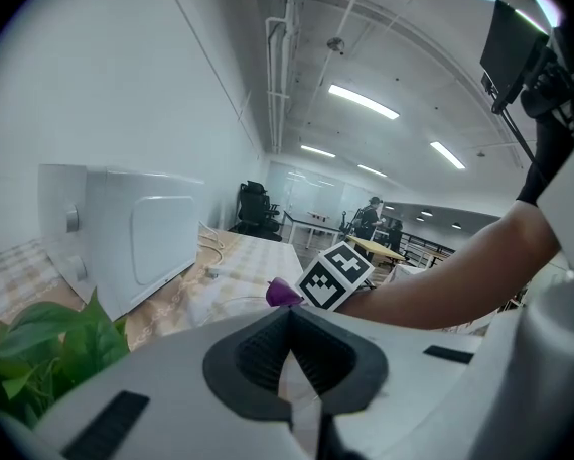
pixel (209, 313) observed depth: 26.8 cm
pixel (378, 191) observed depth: 522.6 cm
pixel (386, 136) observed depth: 361.4 cm
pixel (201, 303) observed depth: 28.1 cm
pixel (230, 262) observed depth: 51.1 cm
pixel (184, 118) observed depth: 98.5 cm
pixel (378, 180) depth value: 510.9 cm
